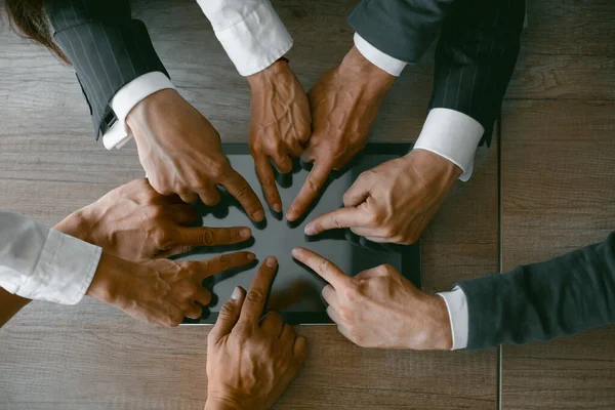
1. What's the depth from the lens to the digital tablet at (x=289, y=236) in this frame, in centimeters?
86.5 cm
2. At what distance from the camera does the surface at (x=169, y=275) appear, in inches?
32.6 in
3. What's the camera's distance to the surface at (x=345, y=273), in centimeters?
85.9 cm
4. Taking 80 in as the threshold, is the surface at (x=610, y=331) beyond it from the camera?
No
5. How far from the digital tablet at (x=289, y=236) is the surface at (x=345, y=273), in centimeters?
6.6 cm
